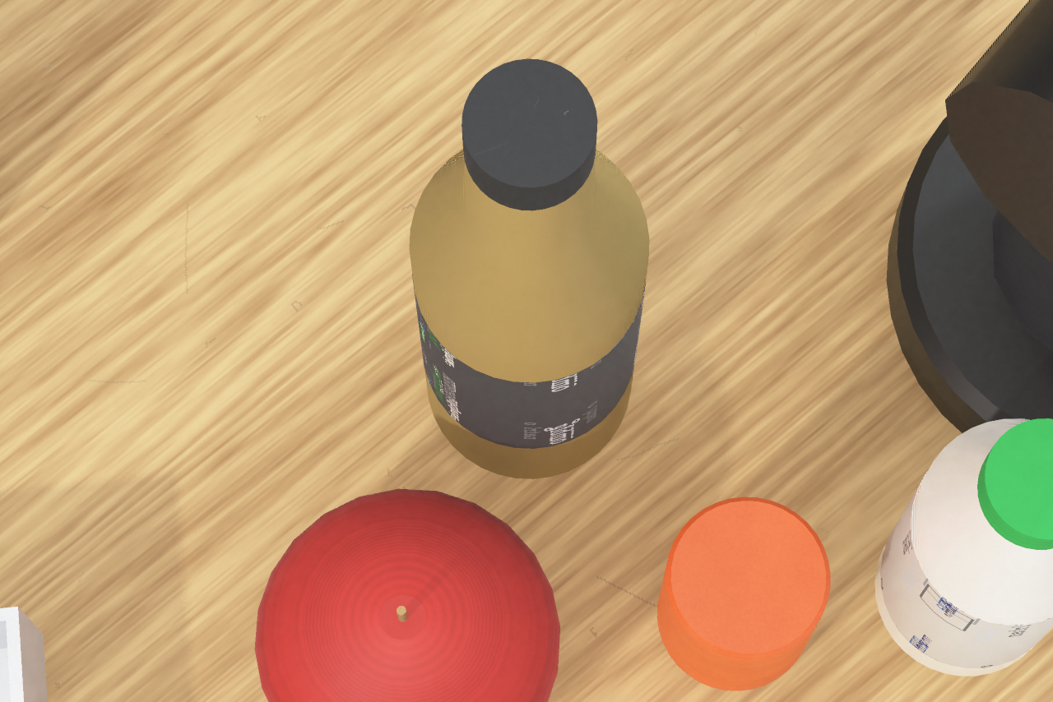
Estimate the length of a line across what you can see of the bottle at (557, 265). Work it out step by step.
Real size: about 5.9 cm
Endpoints: (413, 283), (648, 254)
Size in pixels = sqrt((648 - 413)^2 + (283 - 254)^2) = 237 px
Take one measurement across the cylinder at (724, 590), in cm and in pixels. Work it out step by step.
Real size: about 4.3 cm
Endpoints: (664, 576), (823, 613)
Size in pixels = sqrt((823 - 664)^2 + (613 - 576)^2) = 163 px
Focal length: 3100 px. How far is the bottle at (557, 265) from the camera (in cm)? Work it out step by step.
Distance from the camera = focal length * real size / size in pixels = 3100 * 5.9 / 237 = 77.2 cm
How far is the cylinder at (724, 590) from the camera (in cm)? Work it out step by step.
Distance from the camera = focal length * real size / size in pixels = 3100 * 4.3 / 163 = 81.8 cm
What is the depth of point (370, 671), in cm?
81.0
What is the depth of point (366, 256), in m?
0.92
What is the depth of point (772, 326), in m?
0.91
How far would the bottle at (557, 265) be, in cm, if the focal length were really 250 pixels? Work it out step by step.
Distance from the camera = focal length * real size / size in pixels = 250 * 5.9 / 237 = 6.2 cm
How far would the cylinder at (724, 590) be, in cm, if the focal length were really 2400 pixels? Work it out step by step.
Distance from the camera = focal length * real size / size in pixels = 2400 * 4.3 / 163 = 63.3 cm
